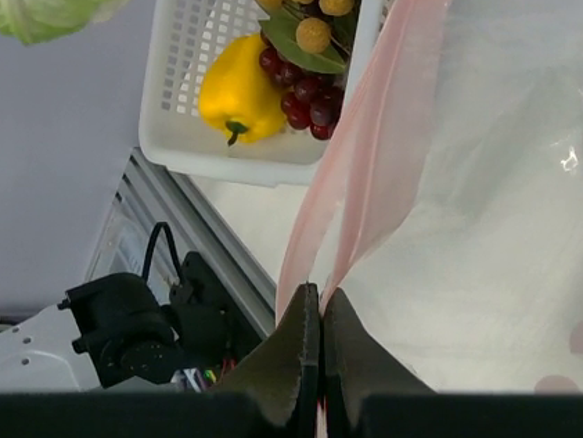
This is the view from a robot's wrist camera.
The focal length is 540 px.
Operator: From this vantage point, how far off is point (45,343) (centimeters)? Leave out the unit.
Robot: 42.4
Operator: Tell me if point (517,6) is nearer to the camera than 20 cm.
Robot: No
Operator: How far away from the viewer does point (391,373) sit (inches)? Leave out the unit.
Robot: 3.4
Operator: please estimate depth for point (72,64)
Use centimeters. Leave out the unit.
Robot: 63.4
